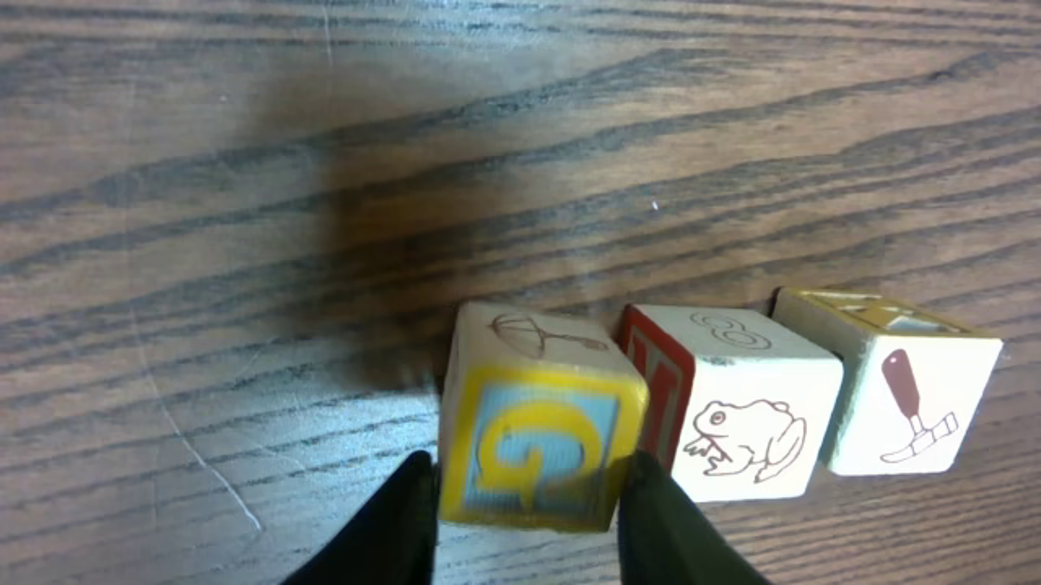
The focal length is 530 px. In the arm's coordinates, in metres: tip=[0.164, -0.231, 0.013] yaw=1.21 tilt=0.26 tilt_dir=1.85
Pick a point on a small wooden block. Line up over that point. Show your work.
Small wooden block: pixel (742, 379)
Going straight down, the gripper lands at: (517, 480)
Error right in the picture ≈ 0.038 m
Error up in the picture ≈ 0.020 m
Picture right, in the arm's axes = (cos(yaw), sin(yaw)) = (cos(1.21), sin(1.21)) = (0.353, 0.936)
Picture up, in the arm's axes = (-sin(yaw), cos(yaw)) = (-0.936, 0.353)
Move = error right × picture right + error up × picture up = 0.038 × (0.353, 0.936) + 0.020 × (-0.936, 0.353) = (-0.005, 0.043) m
New position = tip + move = (0.164, -0.231) + (-0.005, 0.043) = (0.159, -0.188) m
Length of the move = √((-0.005)² + 0.043²) = 0.043 m
Lined up before moving (within 0.02 m)? 0.043 ≥ 0.02, so no
